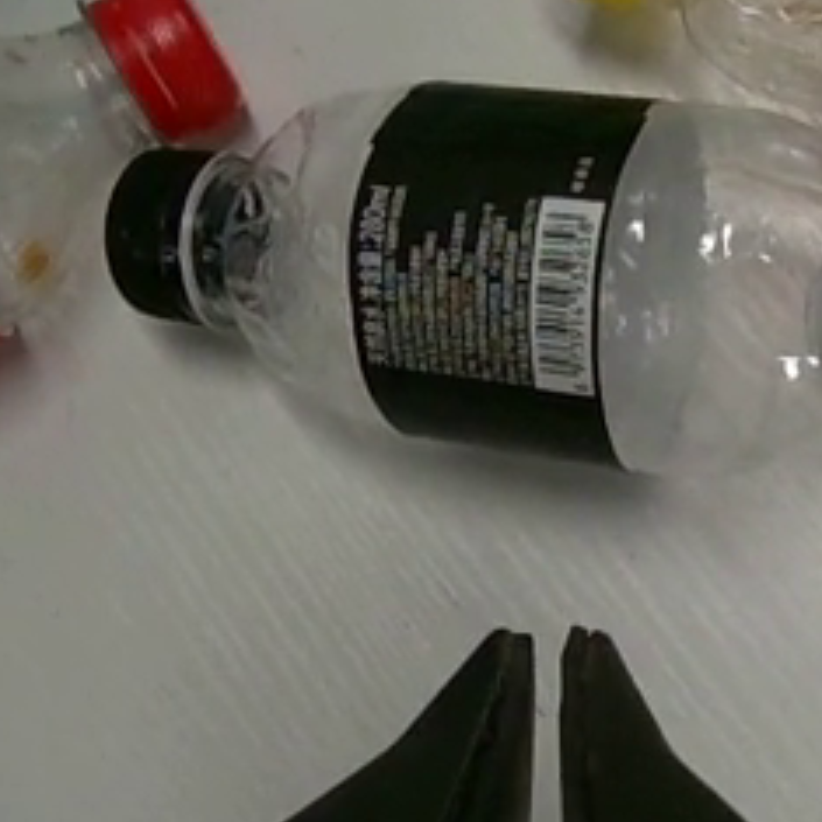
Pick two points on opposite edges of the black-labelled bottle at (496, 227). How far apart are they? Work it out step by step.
Actual size ≈ 5.6 cm
Edges: (474, 441), (511, 93)
Size in the image = √((511 - 474)² + (441 - 93)²) = 350 px
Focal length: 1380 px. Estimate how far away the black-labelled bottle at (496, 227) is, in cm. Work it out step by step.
Depth = focal length × actual size / size in the image = 1380 × 5.6 / 350 = 22.1 cm
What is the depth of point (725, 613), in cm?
26.3
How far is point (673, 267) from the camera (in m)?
0.201
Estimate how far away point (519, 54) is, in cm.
27.4
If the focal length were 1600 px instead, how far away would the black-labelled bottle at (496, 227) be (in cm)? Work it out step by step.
Depth = focal length × actual size / size in the image = 1600 × 5.6 / 350 = 25.6 cm
